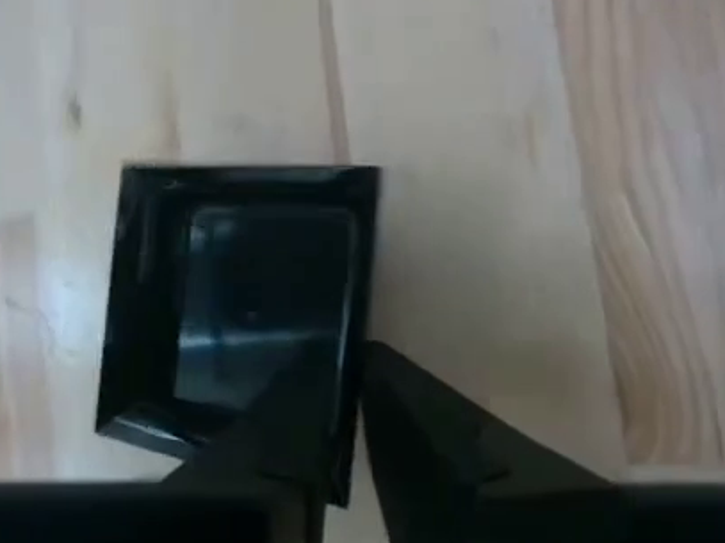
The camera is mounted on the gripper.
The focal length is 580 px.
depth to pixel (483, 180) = 11 centimetres
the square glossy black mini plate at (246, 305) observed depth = 11 centimetres
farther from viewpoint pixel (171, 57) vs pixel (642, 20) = pixel (171, 57)
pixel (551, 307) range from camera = 11 centimetres
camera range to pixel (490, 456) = 7 centimetres
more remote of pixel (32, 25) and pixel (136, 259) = pixel (32, 25)
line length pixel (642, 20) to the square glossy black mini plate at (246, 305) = 9 centimetres
